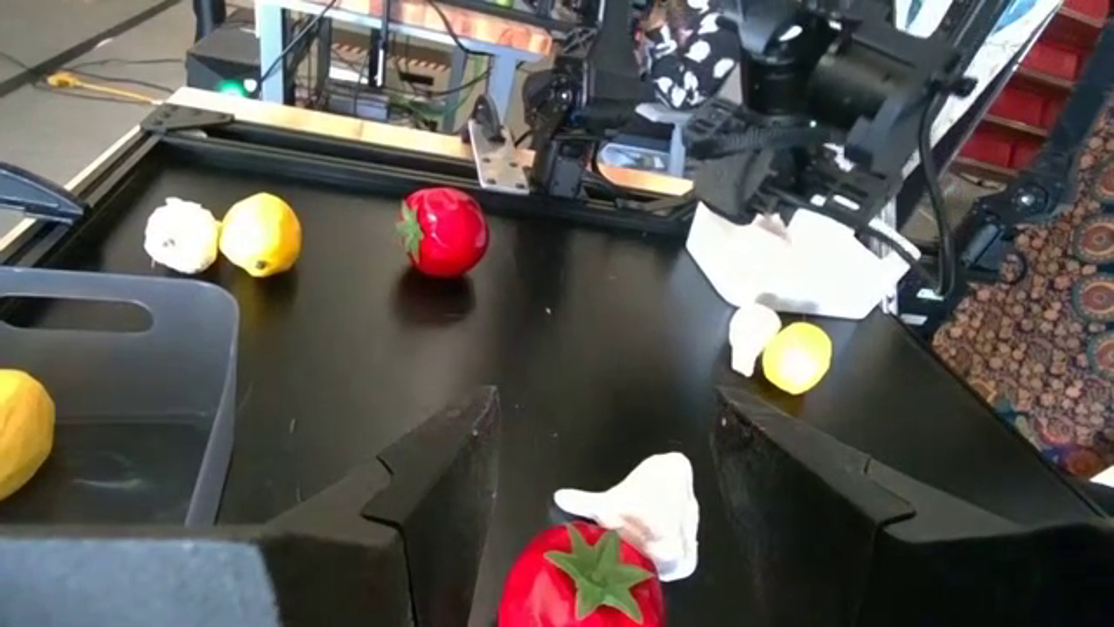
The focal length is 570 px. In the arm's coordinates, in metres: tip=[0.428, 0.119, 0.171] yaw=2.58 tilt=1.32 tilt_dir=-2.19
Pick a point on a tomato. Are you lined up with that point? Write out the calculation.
Tomato: at (585, 577)
Where the gripper would land, going straight down: below the image
Error right in the image ~ 0.024 m
Error up in the image ~ 0.035 m
Image right, in the arm's axes = (cos(yaw), sin(yaw)) = (cos(2.58), sin(2.58)) = (-0.846, 0.533)
Image up, in the arm's axes = (-sin(yaw), cos(yaw)) = (-0.533, -0.846)
Move = error right * image right + error up * image up = 0.024 * (-0.846, 0.533) + 0.035 * (-0.533, -0.846) = (-0.039, -0.017) m
Goal = tip + move = (0.428, 0.119) + (-0.039, -0.017) = (0.389, 0.102) m
Length of the move = sqrt((-0.039)**2 + (-0.017)**2) = 0.043 m
Lined up (within 0.02 m)? 0.043 >= 0.02, so no
